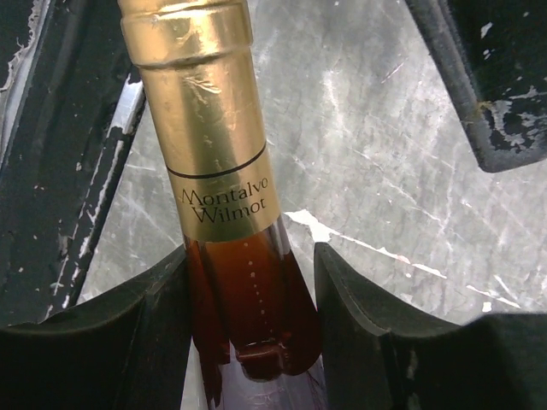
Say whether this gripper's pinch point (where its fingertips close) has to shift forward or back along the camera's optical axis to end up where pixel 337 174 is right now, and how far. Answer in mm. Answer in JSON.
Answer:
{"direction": "forward", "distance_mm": 81}

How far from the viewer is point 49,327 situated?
0.062 m

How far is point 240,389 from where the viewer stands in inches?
4.63

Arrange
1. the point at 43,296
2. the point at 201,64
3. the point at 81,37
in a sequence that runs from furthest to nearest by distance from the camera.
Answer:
the point at 43,296
the point at 81,37
the point at 201,64

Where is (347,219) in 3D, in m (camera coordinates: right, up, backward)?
(0.047, -0.009, -0.236)

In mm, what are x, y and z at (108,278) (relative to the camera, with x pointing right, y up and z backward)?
(-106, -48, -238)

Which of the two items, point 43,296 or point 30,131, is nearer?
point 30,131

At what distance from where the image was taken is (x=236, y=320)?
4.37 inches

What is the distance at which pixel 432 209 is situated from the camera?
0.237 metres

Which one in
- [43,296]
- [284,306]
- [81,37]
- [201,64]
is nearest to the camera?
[201,64]

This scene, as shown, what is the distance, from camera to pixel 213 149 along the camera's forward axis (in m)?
0.090

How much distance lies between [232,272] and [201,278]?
0.034ft

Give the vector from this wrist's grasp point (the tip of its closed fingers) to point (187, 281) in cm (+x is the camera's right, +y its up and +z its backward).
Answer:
(-2.0, -0.6, 3.5)

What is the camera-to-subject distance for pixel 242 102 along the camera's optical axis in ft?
0.296

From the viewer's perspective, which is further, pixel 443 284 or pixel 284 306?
pixel 443 284

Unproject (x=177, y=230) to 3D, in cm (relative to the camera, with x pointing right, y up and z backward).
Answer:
(-6.1, -1.6, -23.3)

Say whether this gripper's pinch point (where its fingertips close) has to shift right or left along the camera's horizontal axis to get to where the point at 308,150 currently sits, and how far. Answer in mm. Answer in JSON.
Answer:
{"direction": "right", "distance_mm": 28}

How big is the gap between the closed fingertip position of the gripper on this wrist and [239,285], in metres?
0.043

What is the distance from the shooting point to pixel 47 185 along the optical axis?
0.732 ft

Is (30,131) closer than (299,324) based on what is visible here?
No

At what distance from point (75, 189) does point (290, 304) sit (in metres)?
0.173

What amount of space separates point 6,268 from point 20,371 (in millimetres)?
233

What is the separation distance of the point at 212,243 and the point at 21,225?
0.616ft

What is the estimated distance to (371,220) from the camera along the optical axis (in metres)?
0.237

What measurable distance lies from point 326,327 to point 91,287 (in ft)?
0.618

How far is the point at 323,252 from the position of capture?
0.414ft

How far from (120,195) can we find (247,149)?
16.0cm
